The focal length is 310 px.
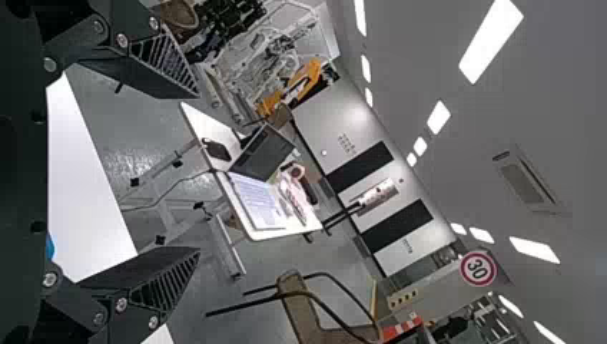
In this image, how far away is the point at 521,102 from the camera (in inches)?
115.33

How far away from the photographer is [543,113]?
8.997ft

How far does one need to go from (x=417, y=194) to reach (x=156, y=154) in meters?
7.892

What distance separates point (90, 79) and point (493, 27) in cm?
302.2

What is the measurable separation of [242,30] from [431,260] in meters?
8.197

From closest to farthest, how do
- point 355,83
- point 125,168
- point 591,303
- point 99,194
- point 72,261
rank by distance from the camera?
point 72,261 < point 99,194 < point 125,168 < point 591,303 < point 355,83

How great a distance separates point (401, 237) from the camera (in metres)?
9.008

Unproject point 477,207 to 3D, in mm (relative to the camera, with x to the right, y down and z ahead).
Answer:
(3230, 699, 5911)

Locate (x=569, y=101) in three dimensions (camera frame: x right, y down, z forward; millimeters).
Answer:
(2017, -538, 2385)

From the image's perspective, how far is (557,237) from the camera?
12.277ft

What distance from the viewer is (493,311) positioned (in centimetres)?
862.1

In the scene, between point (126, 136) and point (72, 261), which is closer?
point (72, 261)

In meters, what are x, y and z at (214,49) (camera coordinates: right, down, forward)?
(-1.004, -1.288, 3.294)

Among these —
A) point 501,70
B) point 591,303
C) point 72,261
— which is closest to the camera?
point 72,261

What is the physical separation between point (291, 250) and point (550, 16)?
3155mm

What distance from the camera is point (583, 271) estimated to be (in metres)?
3.660

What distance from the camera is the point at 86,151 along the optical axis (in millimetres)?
494

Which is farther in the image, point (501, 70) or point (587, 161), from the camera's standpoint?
point (501, 70)

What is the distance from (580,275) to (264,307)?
394.4 cm

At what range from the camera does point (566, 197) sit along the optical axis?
3.121m

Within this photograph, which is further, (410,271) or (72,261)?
(410,271)

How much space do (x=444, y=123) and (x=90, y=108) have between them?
15.516ft

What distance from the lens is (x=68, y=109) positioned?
50.9 centimetres
